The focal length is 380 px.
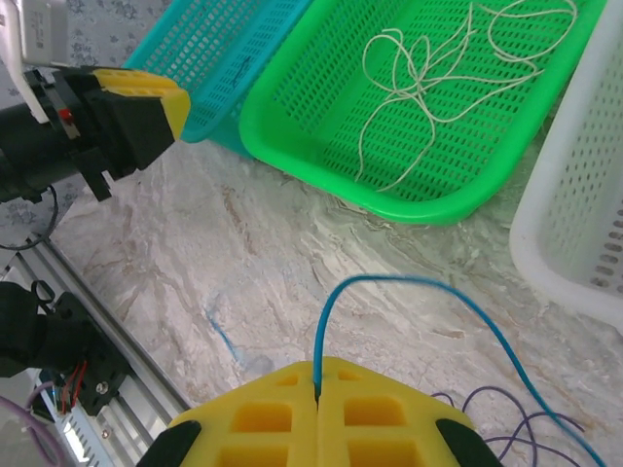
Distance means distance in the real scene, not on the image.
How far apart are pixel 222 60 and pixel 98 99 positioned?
393 millimetres

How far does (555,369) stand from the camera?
0.267 meters

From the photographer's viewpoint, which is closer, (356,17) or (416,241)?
(416,241)

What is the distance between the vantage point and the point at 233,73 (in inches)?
23.08

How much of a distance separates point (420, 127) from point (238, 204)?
9.06 inches

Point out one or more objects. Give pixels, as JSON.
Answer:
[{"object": "blue cable", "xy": [318, 351]}]

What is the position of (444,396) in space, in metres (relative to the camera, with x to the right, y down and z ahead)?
(0.101, 0.125, 0.291)

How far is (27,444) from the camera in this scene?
1.572 feet

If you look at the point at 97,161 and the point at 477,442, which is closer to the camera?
the point at 477,442

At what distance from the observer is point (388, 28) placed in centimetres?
45.6

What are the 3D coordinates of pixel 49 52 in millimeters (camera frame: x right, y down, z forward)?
(-162, -112, 232)

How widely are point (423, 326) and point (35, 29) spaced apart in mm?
338

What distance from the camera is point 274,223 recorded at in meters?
0.436

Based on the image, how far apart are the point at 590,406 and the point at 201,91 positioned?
1.994ft

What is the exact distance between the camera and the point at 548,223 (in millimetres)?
220

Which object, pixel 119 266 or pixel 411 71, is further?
pixel 119 266

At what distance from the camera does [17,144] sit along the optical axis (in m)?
0.247

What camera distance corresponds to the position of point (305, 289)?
38.3 centimetres
